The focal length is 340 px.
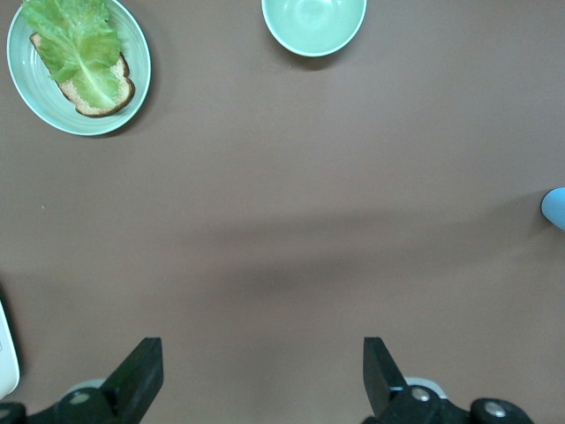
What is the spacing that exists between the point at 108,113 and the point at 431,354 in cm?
65.9

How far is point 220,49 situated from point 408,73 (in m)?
0.281

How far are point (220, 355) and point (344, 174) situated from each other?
379 mm

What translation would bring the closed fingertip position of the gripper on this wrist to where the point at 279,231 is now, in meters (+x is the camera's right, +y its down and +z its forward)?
(0.001, -0.036, 0.391)

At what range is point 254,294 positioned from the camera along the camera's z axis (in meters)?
0.577

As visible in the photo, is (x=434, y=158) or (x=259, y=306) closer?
(x=434, y=158)

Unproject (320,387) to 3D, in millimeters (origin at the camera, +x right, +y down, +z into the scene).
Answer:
(64, 308, 612)

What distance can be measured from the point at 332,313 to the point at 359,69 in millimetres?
392

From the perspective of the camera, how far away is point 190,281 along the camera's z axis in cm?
57.3

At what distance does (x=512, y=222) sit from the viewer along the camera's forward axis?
55.0 cm

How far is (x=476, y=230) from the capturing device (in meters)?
0.552

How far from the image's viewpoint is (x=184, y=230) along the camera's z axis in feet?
1.822

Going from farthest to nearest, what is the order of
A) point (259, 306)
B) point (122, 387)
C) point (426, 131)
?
point (259, 306), point (426, 131), point (122, 387)

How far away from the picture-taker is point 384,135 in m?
0.524

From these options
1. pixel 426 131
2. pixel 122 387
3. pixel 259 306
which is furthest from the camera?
pixel 259 306

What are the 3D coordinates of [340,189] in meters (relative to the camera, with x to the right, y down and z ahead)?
(0.087, -0.042, 0.541)

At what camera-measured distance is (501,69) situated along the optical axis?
503 millimetres

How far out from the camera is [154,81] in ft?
1.674

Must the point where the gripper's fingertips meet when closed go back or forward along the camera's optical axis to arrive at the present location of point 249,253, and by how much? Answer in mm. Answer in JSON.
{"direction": "forward", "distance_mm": 398}

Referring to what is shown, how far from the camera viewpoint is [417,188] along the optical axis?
540 mm

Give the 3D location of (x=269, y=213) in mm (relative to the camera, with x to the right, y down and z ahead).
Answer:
(-25, -4, 549)

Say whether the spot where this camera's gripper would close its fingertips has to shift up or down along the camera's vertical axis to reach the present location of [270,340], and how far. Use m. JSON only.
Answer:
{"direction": "down", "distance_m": 0.155}

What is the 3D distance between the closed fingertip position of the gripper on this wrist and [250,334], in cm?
45.4

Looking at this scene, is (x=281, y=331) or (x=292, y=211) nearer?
(x=292, y=211)

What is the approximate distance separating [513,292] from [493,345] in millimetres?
102

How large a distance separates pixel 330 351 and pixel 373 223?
0.783 feet

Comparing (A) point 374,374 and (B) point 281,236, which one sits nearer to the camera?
(A) point 374,374
